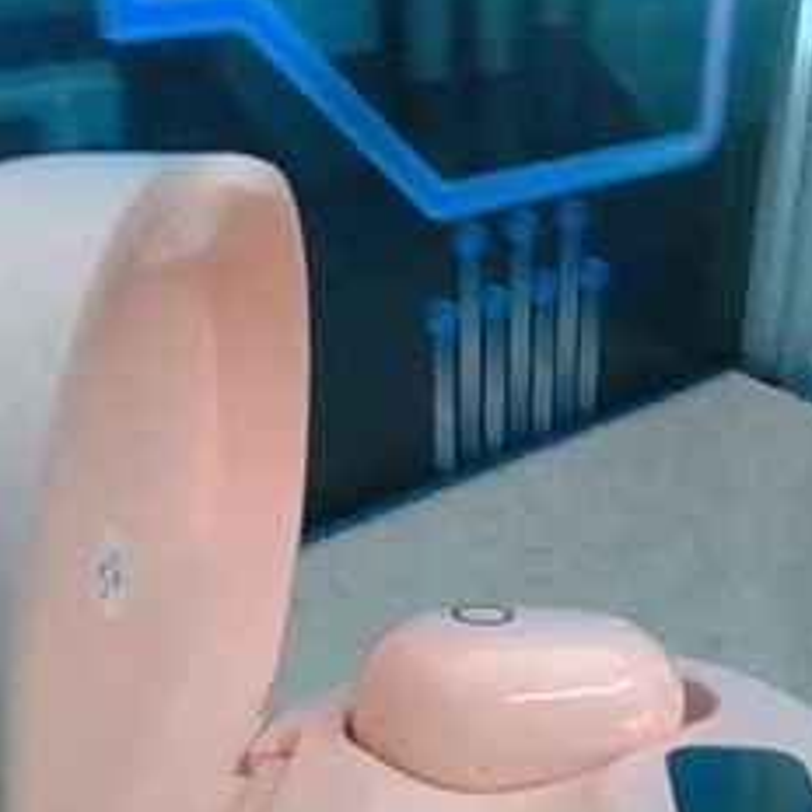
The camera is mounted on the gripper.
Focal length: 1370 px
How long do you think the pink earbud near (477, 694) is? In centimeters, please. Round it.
2 centimeters

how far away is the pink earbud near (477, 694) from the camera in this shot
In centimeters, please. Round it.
8 centimeters

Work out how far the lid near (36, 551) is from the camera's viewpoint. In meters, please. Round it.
0.05 meters

